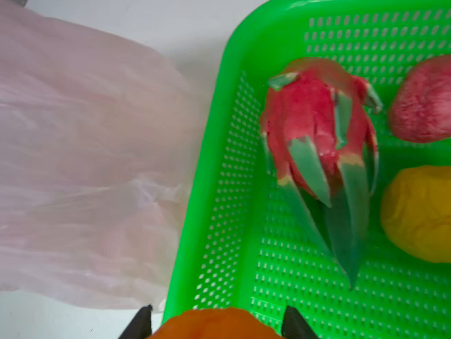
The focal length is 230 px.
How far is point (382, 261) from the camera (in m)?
0.22
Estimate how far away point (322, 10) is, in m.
0.20
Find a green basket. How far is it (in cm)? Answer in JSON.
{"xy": [204, 182], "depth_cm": 19.0}
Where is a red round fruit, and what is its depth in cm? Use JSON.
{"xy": [443, 96], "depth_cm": 17.5}
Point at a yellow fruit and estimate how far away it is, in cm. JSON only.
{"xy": [438, 213], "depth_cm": 16.1}
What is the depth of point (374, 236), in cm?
22.3
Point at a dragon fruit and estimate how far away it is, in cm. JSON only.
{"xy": [319, 132], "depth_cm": 17.9}
